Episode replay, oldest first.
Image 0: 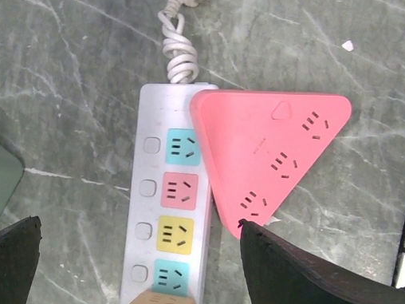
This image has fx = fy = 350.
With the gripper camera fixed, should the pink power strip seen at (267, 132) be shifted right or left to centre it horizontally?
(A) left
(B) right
A
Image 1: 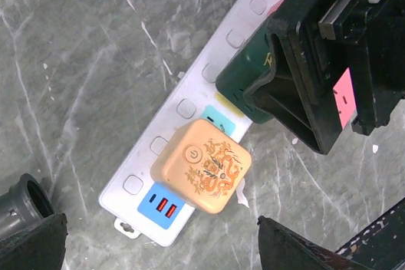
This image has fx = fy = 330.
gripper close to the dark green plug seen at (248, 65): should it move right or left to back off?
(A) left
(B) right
A
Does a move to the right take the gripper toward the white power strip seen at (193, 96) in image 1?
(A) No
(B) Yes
B
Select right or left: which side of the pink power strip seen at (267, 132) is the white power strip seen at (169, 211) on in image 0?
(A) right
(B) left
B
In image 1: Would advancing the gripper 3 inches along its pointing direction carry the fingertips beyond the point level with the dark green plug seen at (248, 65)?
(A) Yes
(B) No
B
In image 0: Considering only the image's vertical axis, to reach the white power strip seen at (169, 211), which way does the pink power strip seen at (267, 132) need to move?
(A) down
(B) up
A
